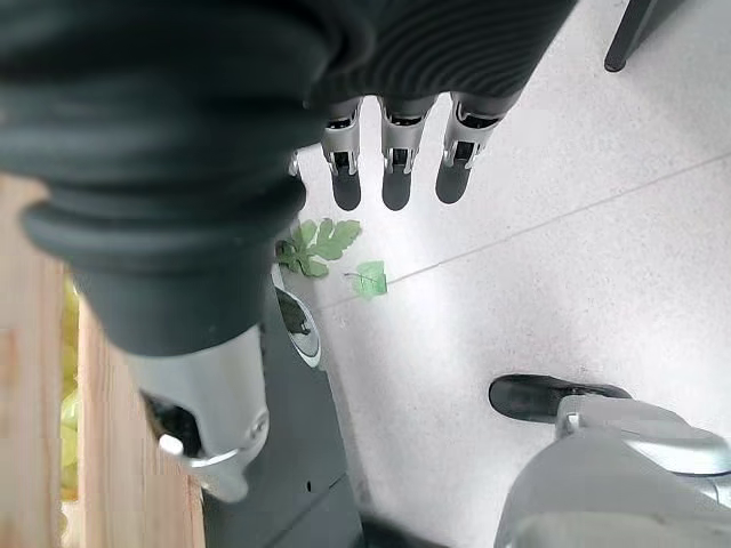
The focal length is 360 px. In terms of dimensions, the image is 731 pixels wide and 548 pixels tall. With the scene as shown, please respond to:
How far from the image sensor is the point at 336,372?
68.4cm

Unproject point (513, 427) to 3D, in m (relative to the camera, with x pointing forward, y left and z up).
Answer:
(0.576, -0.263, -0.217)

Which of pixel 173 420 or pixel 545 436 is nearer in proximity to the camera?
pixel 173 420

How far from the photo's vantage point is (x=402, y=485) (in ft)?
2.026

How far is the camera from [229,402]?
0.247ft

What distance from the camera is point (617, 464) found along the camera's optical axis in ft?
0.675

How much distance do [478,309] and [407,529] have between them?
1.270 ft

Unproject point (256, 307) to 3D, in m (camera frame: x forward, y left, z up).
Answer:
(0.068, 0.017, -0.003)

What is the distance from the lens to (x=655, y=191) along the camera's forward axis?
56.2 cm

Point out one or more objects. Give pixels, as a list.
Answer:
- fallen leaf [320, 243]

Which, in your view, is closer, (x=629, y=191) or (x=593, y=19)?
(x=629, y=191)

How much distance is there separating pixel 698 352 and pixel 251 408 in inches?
26.90

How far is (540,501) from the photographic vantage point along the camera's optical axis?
7.50 inches

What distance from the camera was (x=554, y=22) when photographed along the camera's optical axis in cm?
7.3

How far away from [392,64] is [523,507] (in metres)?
0.219

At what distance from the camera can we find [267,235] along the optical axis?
0.061 m

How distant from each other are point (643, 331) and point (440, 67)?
0.633m
